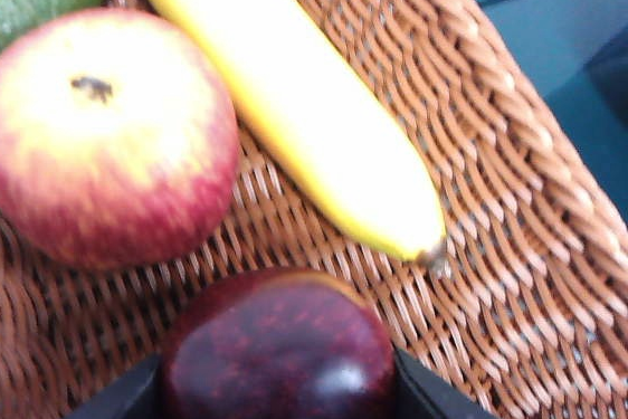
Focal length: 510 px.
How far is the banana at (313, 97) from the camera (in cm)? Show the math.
Real span ≈ 3.9 cm
Edges: (261, 141), (351, 67)
Span in the image = √((351 − 261)² + (141 − 67)²) = 117 px
Depth = focal length × real span ÷ span in the image = 510 × 3.9 ÷ 117 = 17.0 cm
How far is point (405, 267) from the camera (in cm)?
18.4
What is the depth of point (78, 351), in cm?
16.6
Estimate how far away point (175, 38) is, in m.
0.137
